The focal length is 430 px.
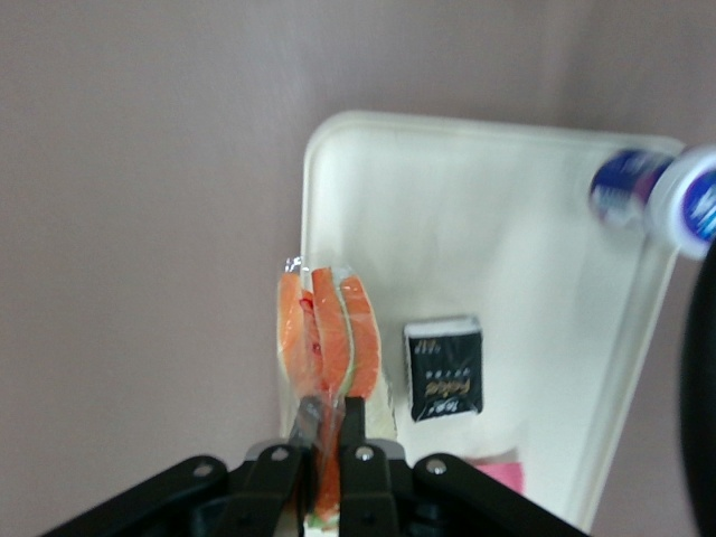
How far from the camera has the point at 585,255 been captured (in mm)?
308

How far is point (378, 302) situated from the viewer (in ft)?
1.024

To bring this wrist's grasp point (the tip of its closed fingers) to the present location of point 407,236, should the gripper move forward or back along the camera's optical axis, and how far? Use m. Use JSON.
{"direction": "forward", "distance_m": 0.144}

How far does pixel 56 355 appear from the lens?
0.319 m

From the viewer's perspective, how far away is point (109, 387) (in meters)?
0.329

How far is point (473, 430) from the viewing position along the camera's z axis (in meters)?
0.348

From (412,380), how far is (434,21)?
9.24 inches

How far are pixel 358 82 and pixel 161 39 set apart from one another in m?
0.122

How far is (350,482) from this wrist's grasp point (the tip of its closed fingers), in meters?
0.061

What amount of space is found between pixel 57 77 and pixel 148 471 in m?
0.300

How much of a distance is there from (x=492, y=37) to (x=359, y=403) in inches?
9.43

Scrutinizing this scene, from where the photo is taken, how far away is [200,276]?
30.5 cm

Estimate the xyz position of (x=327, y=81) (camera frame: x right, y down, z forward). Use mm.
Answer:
(-22, -118, 270)

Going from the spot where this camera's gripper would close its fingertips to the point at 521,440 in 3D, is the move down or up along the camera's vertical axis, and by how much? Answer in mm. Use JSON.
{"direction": "down", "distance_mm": 88}

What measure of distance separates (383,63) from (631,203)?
173mm

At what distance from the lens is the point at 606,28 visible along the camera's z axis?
0.266 m

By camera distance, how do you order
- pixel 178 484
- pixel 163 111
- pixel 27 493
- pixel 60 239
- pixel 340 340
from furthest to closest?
pixel 27 493 > pixel 60 239 > pixel 163 111 > pixel 340 340 > pixel 178 484

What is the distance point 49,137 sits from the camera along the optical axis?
0.274m

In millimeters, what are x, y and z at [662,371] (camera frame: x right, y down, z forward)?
(240, 82, 341)

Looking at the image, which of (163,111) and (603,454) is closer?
(163,111)

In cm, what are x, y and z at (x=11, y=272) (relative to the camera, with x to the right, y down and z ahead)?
(-24.6, 0.2, 29.9)

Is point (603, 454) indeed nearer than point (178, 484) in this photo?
No

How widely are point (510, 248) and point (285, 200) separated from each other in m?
0.160

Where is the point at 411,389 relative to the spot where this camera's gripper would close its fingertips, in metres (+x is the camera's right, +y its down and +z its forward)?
(0.044, 0.033, 0.153)

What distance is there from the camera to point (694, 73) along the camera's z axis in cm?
27.6

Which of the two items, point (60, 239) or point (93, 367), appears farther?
point (93, 367)

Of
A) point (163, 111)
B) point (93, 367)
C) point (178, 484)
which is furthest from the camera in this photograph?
point (93, 367)
